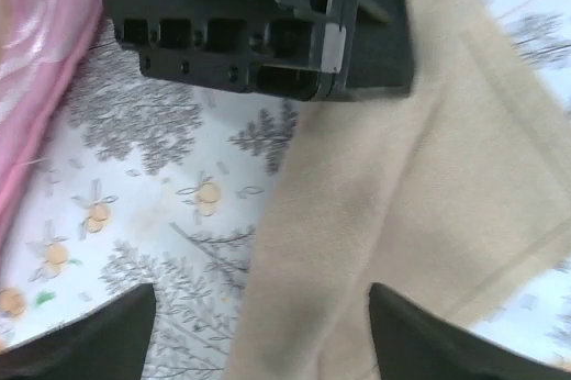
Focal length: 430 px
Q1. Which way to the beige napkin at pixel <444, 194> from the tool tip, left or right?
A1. right

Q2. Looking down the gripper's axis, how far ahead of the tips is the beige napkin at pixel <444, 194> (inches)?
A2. ~2.1 in

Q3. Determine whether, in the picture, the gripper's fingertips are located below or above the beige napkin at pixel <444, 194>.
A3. below

